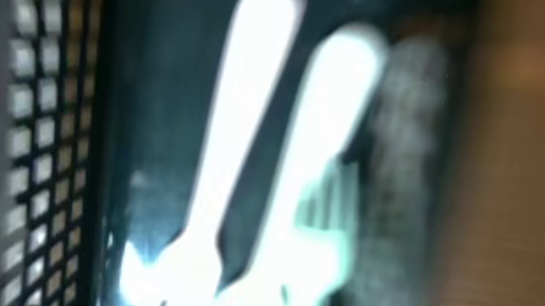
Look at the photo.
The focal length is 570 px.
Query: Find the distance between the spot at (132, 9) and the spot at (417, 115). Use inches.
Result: 4.7 in
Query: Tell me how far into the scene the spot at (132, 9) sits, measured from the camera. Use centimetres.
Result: 22.0 cm
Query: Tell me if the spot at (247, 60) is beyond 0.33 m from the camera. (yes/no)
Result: no
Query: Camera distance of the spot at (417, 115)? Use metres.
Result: 0.230 m
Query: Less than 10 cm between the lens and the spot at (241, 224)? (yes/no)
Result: no
